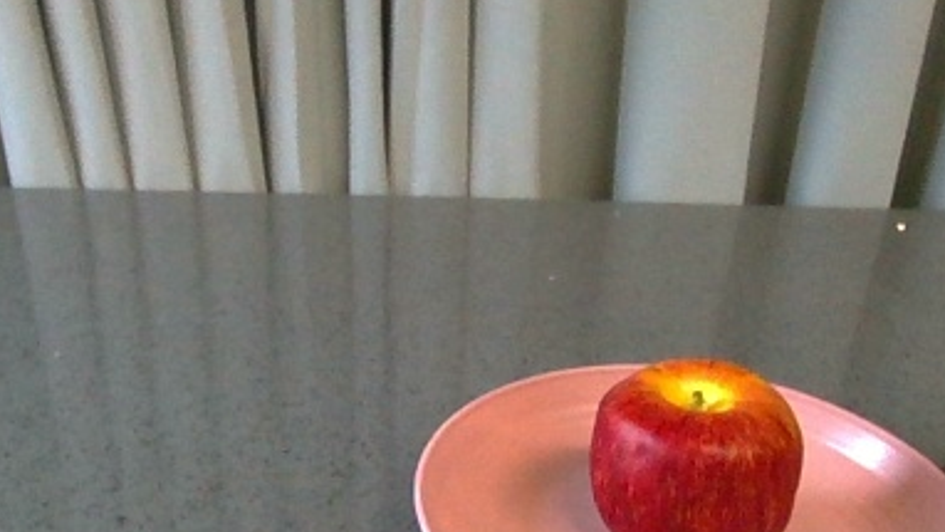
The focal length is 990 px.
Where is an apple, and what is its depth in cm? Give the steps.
Pixel: (696, 461)
Edge pixels: (590, 468), (800, 468)
Apparent size = 800 - 590 = 210 px
Actual size ≈ 6.8 cm
Distance = focal length × actual size / apparent size = 990 × 6.8 / 210 = 32.1 cm
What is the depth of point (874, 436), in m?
0.39
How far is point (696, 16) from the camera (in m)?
0.67
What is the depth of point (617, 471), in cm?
32.7
